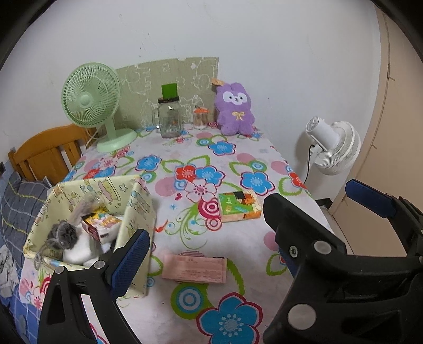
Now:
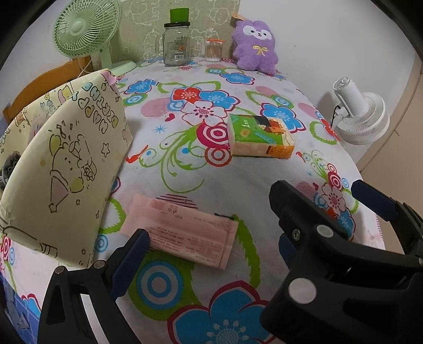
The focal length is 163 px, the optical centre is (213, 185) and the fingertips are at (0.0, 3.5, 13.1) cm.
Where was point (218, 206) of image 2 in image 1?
[217, 254]
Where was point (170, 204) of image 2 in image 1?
[189, 257]
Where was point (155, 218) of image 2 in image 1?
[182, 265]
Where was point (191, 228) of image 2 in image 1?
[203, 266]
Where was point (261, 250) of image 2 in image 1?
[243, 275]
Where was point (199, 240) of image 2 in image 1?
[209, 271]
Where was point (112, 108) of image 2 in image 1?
[146, 201]
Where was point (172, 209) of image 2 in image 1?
[191, 259]
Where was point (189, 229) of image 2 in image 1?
[202, 267]
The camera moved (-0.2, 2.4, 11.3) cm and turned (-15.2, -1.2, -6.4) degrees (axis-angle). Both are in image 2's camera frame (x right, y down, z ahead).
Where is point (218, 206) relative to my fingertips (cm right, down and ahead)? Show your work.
Same point in image 1: (217, 254)
Lens distortion: small
Corrected for the turn = (217, 254) rotated by (15.2, 1.2, 6.4) degrees = (215, 207)
Disparity in x = 215 − 218 = -3 px, too small to triangulate
Estimated depth ≈ 14.0 cm
Right of the camera = (x − centre x) × depth ÷ focal length = (218 − 213) × 14.0 ÷ 163 = 0.4 cm
Down from the camera = (y − centre y) × depth ÷ focal length = (206 − 185) × 14.0 ÷ 163 = 1.8 cm
Offset = (right, down, depth) − fingertips = (0.4, 1.8, 14.0) − (0.0, 3.5, 13.1) = (0.4, -1.7, 0.9) cm
Between the fingers? maybe
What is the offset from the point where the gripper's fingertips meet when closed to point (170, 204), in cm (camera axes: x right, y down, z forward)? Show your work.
Same point in image 1: (189, 257)
Lens distortion: too large to triangulate
Estimated depth ≈ 13.0 cm
Right of the camera = (x − centre x) × depth ÷ focal length = (170 − 213) × 13.0 ÷ 163 = -3.4 cm
Down from the camera = (y − centre y) × depth ÷ focal length = (204 − 185) × 13.0 ÷ 163 = 1.5 cm
Offset = (right, down, depth) − fingertips = (-3.4, 1.5, 13.0) − (0.0, 3.5, 13.1) = (-3.4, -2.0, -0.1) cm
Between the fingers? maybe
